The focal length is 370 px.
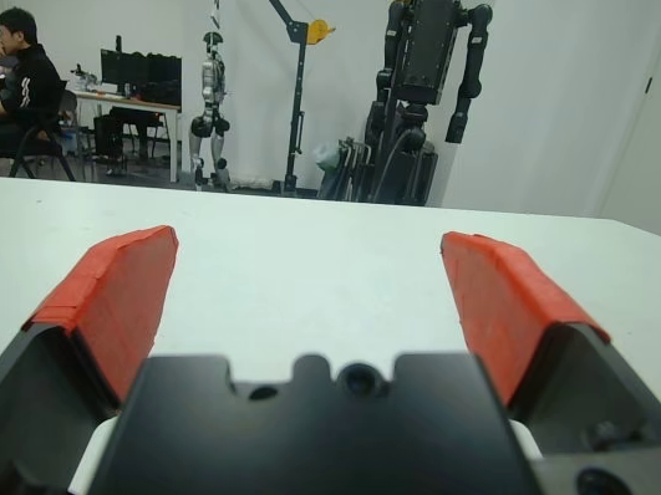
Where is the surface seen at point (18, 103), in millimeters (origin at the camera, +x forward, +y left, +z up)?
(2369, 2030, 936)

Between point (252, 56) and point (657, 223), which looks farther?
point (252, 56)

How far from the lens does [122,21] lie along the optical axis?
3.65 metres

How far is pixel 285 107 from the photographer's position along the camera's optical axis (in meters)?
3.47

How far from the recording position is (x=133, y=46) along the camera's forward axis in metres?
3.71

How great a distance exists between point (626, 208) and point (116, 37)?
15.188ft

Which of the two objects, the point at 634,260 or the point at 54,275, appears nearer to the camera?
the point at 54,275

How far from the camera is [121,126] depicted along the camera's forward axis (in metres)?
3.65

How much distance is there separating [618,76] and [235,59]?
2.91 metres

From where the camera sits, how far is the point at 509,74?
2.70 metres

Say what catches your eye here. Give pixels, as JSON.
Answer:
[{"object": "person", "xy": [11, 65]}]

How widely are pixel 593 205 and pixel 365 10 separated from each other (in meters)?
2.45

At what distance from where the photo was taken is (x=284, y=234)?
0.46 m

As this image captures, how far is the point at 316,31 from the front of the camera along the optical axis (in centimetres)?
334.5

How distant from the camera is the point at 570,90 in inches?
108.21

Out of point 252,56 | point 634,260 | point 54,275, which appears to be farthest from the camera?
point 252,56

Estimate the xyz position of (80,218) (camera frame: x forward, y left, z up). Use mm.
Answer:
(405, 278, 33)

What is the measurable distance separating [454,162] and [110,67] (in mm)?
3252
